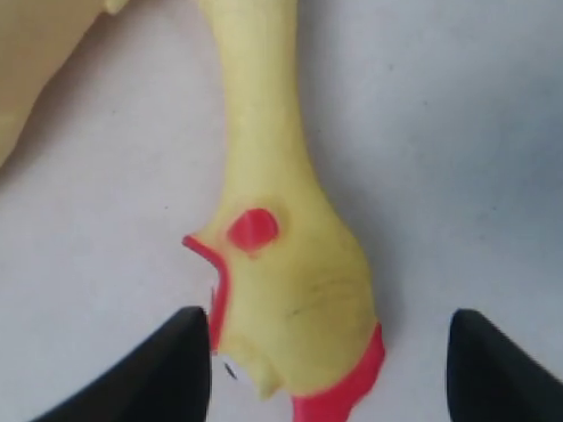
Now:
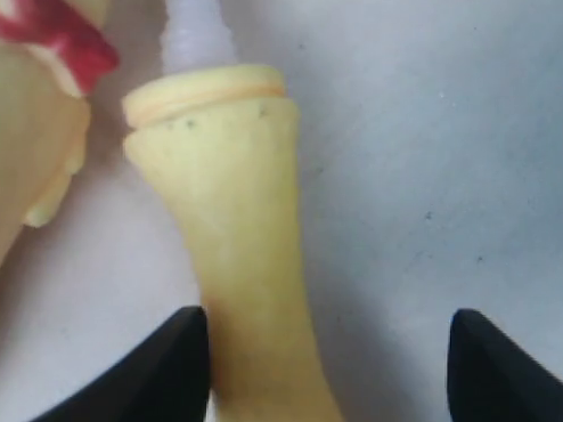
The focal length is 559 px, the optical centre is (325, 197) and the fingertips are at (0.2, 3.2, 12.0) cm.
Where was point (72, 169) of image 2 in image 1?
out of view
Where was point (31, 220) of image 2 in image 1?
[108, 7]
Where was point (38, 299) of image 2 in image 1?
[95, 89]
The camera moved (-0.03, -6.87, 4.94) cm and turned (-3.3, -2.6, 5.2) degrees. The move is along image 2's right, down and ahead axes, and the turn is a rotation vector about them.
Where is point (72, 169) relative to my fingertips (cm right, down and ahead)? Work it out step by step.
In image 1: out of view, so can't triangulate
Estimated depth ≈ 12.7 cm
Right of the camera = (x − centre x) × depth / focal length = (72 − 325) × 12.7 / 559 = -5.7 cm
Down from the camera = (y − centre y) × depth / focal length = (169 − 197) × 12.7 / 559 = -0.6 cm
From the fingertips = (right, down, depth) − fingertips = (-5.7, -0.6, 12.7) − (0.2, 3.2, 12.0) = (-5.9, -3.8, 0.7) cm
Between the fingers? no
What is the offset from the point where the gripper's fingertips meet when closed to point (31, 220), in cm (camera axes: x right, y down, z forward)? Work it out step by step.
In image 1: (108, 7)
Lens distortion: small
With the camera's turn undone = (108, 7) rotated by (3.3, 2.6, -5.2) degrees = (115, -6)
Disparity in y = -6 − 220 = -226 px
Pixels from centre = -6 − 197 = -203 px
Depth = (focal length × move down − pixels from centre × move ahead) / disparity = (559 × (-6.87) − (-203) × 4.94) / (-226) = (-3840.33 − (-1002.82)) / (-226) = -2837.51 / (-226) = 12.6 cm
Right of the camera = (x − centre x) × depth / focal length = (31 − 325) × 12.6 / 559 = -6.6 cm
Down from the camera = (y − centre y) × depth / focal length = (220 − 197) × 12.6 / 559 = 0.5 cm
From the fingertips = (right, down, depth) − fingertips = (-6.6, 0.5, 12.6) − (0.2, 3.2, 12.0) = (-6.8, -2.7, 0.6) cm
Between the fingers? no
